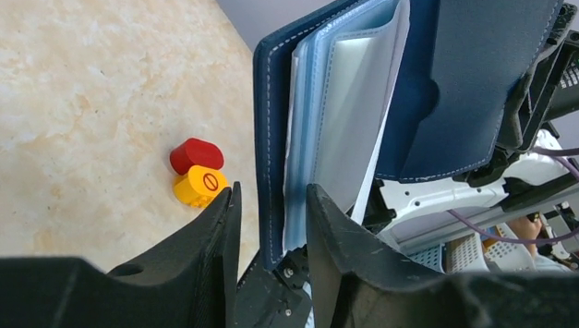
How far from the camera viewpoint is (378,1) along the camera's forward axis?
136 mm

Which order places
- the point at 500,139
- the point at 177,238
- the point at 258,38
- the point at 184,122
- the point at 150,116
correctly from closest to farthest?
the point at 177,238, the point at 500,139, the point at 150,116, the point at 184,122, the point at 258,38

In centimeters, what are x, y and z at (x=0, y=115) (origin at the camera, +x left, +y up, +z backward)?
(26.4, 4.4, -34.7)

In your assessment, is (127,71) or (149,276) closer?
(149,276)

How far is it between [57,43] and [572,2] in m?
0.76

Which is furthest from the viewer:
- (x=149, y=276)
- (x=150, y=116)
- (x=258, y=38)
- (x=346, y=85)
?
(x=258, y=38)

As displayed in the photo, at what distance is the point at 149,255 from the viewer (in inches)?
3.24

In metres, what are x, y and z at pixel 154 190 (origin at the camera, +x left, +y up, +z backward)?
(0.155, -0.030, -0.454)

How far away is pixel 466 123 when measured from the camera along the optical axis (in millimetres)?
194

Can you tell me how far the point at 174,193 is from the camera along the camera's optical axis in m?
0.48

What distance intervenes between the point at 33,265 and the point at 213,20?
76.4 cm

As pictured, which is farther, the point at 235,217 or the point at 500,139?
the point at 500,139

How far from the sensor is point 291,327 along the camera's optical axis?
53.3cm

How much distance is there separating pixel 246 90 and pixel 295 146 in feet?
1.95

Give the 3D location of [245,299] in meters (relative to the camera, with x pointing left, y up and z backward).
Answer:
(0.055, -0.165, -0.495)

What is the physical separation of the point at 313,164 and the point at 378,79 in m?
0.04

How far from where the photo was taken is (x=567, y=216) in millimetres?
896

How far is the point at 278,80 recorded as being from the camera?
127mm

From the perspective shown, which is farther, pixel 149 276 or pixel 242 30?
pixel 242 30

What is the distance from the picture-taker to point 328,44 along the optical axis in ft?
0.42

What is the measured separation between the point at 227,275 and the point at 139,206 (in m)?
0.36

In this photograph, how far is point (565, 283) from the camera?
34mm

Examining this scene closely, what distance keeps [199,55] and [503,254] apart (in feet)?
2.38
